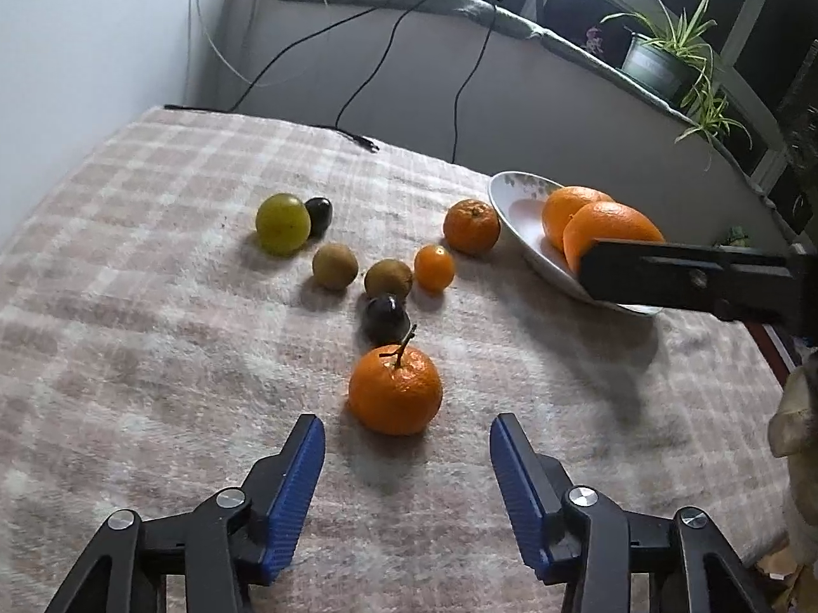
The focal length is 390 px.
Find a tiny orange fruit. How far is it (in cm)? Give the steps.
Position in the image: (471, 227)
Edge pixels: (446, 217), (498, 236)
Size in the image = √((498 − 446)² + (236 − 217)²) = 55 px
Actual size ≈ 3.8 cm
Depth = focal length × actual size / size in the image = 390 × 3.8 / 55 = 26.9 cm
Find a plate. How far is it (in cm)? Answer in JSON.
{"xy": [517, 196], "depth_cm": 32.9}
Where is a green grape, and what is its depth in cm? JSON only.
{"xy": [281, 219], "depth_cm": 20.3}
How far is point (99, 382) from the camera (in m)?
0.12
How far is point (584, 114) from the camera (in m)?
0.58
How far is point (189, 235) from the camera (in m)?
0.20
